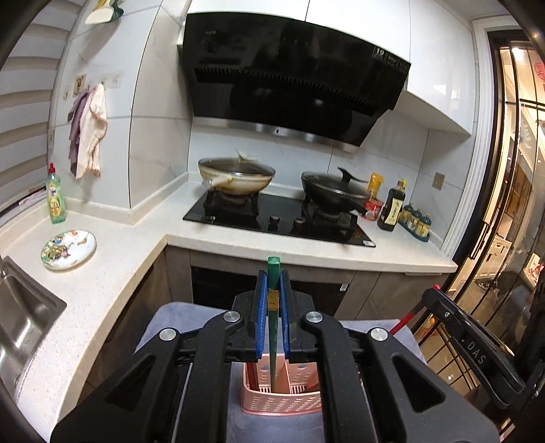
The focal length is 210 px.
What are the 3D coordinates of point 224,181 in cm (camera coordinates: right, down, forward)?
(-16.6, -13.5, 70.1)

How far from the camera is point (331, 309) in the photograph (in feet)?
2.637

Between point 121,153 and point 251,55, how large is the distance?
573mm

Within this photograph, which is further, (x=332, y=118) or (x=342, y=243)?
(x=332, y=118)

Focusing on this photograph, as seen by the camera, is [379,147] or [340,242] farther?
[379,147]

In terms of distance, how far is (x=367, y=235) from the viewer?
86.3cm

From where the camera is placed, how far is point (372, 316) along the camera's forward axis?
33.60 inches

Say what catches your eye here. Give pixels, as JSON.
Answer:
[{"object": "pink basket", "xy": [279, 406]}]

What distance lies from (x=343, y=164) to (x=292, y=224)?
1.846 feet

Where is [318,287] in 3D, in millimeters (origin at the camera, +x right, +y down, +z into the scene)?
(169, 248, 742)

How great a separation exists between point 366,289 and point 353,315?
0.551 ft

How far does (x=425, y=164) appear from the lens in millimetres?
1084

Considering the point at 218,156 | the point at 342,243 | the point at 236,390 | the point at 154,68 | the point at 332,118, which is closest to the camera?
the point at 236,390

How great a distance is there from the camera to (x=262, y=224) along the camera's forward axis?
0.783 m

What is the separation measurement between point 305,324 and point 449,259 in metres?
1.207

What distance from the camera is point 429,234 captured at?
984 millimetres

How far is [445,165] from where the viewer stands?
89.9 cm

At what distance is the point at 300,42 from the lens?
0.545 metres
